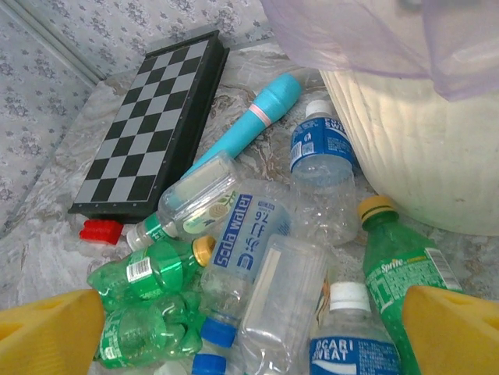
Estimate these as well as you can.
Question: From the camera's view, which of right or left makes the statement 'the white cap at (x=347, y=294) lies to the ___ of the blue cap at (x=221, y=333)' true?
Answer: right

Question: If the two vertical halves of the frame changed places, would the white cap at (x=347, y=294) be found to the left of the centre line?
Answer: yes

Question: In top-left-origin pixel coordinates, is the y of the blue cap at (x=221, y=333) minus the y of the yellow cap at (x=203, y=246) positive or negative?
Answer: positive

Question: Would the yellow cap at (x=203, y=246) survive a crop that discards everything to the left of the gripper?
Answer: no

